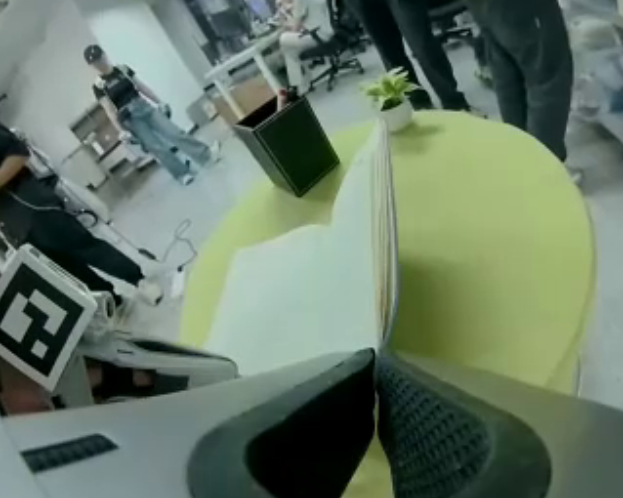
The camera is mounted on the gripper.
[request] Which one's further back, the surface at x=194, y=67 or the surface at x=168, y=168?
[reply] The surface at x=194, y=67.
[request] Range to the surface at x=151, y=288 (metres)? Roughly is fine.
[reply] 1.9 metres.
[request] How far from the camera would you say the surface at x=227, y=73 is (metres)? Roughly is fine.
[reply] 2.7 metres.
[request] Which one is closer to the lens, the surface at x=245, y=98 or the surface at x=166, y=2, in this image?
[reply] The surface at x=245, y=98.
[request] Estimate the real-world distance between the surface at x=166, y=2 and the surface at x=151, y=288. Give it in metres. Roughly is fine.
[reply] 5.2 metres.
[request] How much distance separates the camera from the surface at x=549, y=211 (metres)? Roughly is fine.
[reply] 0.2 metres.
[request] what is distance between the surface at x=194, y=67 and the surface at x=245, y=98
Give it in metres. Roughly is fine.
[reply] 3.0 metres.
